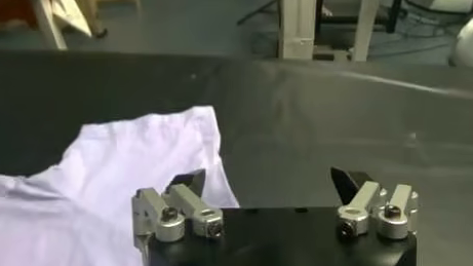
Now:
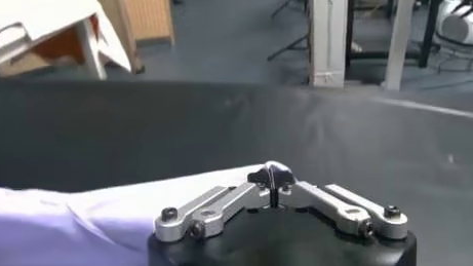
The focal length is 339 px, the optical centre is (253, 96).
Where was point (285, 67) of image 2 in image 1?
[255, 30]
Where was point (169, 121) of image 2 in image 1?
[129, 98]
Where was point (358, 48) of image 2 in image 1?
[328, 13]
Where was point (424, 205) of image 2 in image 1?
[387, 184]
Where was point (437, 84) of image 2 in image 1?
[403, 50]
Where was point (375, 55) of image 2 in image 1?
[344, 20]
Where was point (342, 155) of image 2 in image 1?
[308, 133]
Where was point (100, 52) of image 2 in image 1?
[54, 15]
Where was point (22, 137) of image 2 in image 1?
out of view
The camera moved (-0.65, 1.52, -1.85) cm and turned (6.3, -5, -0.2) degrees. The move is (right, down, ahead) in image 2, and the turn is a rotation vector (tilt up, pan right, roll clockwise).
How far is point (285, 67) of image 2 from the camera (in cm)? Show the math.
In image 1: (255, 30)
Lens distortion: small
Corrected for the turn = (255, 30) rotated by (-6.3, 5, 0.2) degrees = (285, 68)
Parallax in y = 68 − 67 = 1 px, too small to triangulate
Estimated depth ≈ 235.9 cm
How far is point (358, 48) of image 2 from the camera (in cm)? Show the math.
In image 1: (328, 13)
Lens distortion: small
Corrected for the turn = (328, 13) rotated by (-6.3, 5, 0.2) degrees = (358, 51)
Parallax in y = 51 − 48 = 3 px, too small to triangulate
Estimated depth ≈ 246.1 cm
